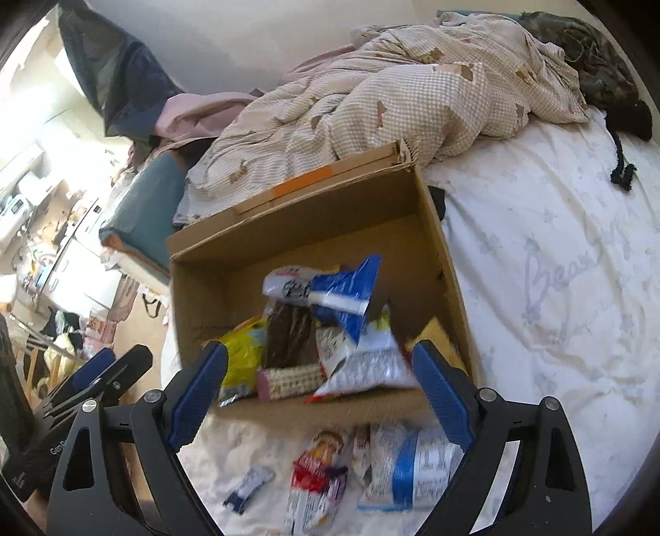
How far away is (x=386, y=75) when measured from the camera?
323 millimetres

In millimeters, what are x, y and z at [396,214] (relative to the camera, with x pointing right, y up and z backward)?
(83, 65, -260)

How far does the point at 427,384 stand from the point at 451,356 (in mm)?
75

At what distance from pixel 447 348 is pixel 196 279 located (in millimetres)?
284

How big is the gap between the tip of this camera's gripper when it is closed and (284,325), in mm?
144

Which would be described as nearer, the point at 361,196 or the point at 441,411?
the point at 441,411

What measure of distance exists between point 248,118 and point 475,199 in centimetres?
59.4

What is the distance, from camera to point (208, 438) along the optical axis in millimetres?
276

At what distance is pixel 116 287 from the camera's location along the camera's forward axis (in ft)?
6.822

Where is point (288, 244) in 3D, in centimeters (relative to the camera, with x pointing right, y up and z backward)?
(-3.7, 3.5, -29.5)

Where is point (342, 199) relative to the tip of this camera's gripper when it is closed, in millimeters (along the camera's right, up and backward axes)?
(19, 101, -85)

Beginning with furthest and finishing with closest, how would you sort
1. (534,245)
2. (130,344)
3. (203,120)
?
(130,344) > (203,120) > (534,245)

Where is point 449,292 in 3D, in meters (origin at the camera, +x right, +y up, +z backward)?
(0.103, -0.014, -0.182)

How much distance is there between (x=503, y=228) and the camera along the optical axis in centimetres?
25.0

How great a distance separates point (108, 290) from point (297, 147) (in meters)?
2.644

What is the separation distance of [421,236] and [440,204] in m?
0.095

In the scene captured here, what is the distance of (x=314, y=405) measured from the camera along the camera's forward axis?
8.46 inches

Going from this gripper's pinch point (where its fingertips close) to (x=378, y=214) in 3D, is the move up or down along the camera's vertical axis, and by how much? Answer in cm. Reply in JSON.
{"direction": "up", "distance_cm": 9.9}

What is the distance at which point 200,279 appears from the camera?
0.300m

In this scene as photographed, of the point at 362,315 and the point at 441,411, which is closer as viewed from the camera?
the point at 441,411

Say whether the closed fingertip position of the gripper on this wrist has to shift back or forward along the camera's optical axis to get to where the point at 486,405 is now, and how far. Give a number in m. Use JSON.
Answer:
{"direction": "back", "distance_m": 0.068}

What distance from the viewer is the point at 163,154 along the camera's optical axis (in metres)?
0.691

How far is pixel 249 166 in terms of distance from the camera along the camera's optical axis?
575mm

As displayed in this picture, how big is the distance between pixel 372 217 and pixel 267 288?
5.29 inches

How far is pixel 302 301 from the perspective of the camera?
276 millimetres

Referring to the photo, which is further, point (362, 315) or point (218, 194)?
point (218, 194)

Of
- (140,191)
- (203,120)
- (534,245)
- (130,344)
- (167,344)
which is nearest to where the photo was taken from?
(534,245)
